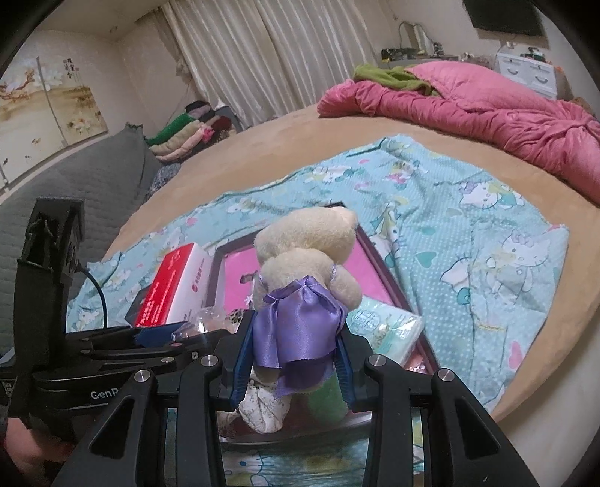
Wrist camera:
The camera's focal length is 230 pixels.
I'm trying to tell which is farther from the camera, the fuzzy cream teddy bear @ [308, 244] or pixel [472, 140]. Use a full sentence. Of the two, the fuzzy cream teddy bear @ [308, 244] and pixel [472, 140], the farther is pixel [472, 140].
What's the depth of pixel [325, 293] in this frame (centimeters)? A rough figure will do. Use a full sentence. The z-distance from the camera to pixel [325, 293] is 10 cm.
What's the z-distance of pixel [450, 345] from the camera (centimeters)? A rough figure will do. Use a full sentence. The estimated depth of pixel [450, 345] from the camera is 17 cm.
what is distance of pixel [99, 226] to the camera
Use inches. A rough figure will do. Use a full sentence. The z-distance from the camera to pixel [99, 226] is 33 in.
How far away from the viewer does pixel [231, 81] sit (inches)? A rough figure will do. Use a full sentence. Looking through the camera, pixel [231, 81] is about 80 in away.
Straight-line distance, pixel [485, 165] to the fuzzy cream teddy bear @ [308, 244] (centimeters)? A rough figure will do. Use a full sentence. Going straight from pixel [485, 165] to the fuzzy cream teddy bear @ [308, 244] covers 49 cm.
